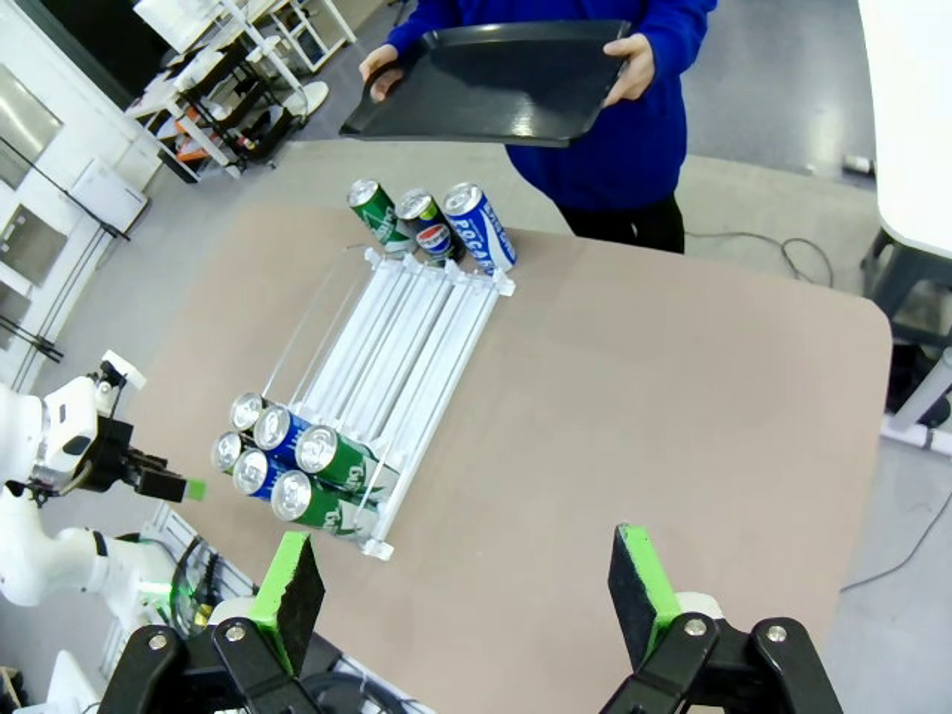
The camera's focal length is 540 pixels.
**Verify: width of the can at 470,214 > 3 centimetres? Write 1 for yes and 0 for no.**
1

